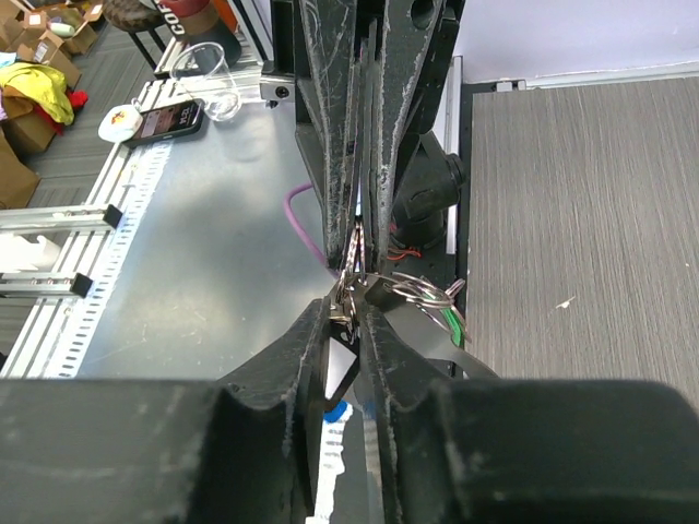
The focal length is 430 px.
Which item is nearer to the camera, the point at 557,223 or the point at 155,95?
the point at 557,223

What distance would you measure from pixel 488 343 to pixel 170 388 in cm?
43.9

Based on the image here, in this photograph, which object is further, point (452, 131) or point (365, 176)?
point (452, 131)

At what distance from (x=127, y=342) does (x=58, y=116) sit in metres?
2.15

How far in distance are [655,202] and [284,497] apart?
0.54 m

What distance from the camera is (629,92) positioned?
54.0 cm

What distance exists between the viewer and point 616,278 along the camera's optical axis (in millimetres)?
437

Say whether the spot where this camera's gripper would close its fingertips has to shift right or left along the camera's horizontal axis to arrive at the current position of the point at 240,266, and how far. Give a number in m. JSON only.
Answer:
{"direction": "left", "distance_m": 0.140}

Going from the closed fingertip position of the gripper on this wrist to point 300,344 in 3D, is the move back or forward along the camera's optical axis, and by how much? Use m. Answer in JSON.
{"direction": "back", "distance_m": 0.047}

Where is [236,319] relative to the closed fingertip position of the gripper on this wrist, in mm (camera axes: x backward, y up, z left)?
(-371, -52, 137)

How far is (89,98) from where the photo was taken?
2295 mm

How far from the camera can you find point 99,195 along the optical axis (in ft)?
2.27

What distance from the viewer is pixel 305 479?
0.08 meters

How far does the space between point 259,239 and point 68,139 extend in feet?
7.09

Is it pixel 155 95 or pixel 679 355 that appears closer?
pixel 679 355

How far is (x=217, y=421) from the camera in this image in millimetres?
38

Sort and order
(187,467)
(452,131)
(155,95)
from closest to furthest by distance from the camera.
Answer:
1. (187,467)
2. (452,131)
3. (155,95)

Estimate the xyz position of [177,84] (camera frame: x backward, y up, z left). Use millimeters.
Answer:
(-789, 329, 323)

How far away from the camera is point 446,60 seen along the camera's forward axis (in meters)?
0.17

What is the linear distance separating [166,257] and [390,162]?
53.5 cm

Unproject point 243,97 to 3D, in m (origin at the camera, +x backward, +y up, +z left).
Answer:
(-0.721, 0.277, 0.183)

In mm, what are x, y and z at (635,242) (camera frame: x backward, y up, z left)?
(-449, 20, -301)

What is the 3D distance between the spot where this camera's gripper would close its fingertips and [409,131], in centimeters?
8.3

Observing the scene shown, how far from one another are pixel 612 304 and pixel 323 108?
1.348ft

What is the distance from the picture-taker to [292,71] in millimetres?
185

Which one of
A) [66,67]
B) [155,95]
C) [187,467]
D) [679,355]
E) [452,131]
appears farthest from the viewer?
[66,67]

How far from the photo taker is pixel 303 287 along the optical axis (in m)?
0.52
